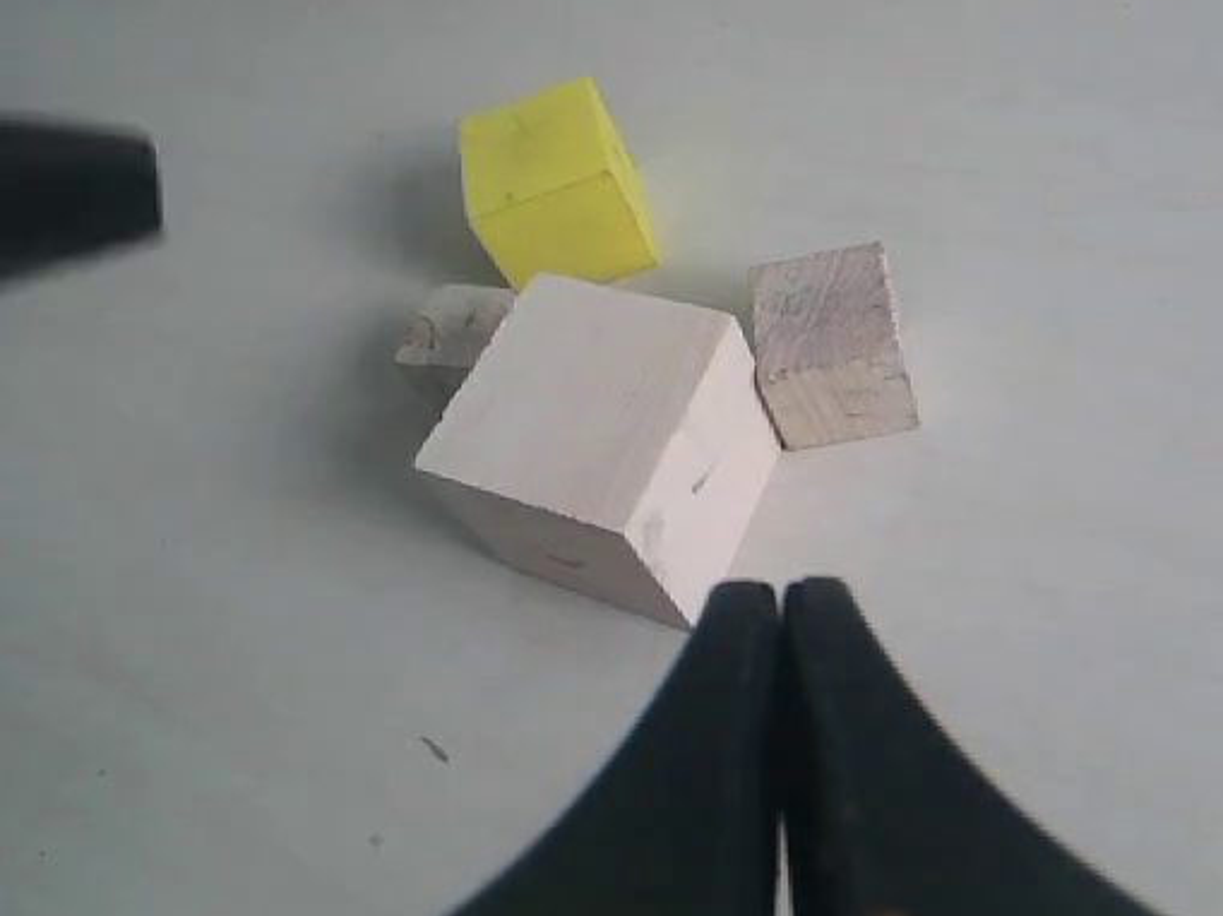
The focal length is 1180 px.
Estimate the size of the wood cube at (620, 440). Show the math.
Physical size ≈ 10.8 cm
Edges: (470, 373), (755, 501)
Size in pixels = √((755 - 470)² + (501 - 373)²) = 312 px
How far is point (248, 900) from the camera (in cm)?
39.2
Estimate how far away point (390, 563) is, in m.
0.454
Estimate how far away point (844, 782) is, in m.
0.080
